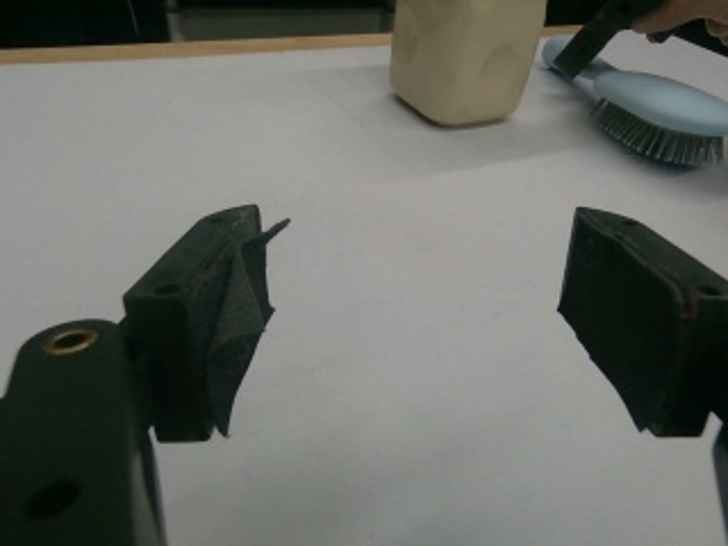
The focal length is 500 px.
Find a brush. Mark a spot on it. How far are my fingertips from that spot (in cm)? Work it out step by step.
Where the fingertips would meet: pixel (413, 252), depth: about 10.8 cm
Brush: pixel (667, 119), depth: about 33.2 cm
Forward = object depth - fingertip depth = 33.2 - 10.8 = 22.4 cm
Right of the fingertips: about 18.2 cm
Down from the fingertips: about -10.0 cm
Total distance = sqrt(forward^2 + right^2 + down^2) = sqrt(22.4^2 + 18.2^2 + (-10.0)^2) = 30.5 cm
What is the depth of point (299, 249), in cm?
23.0
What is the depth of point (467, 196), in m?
0.284
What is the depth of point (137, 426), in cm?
6.2
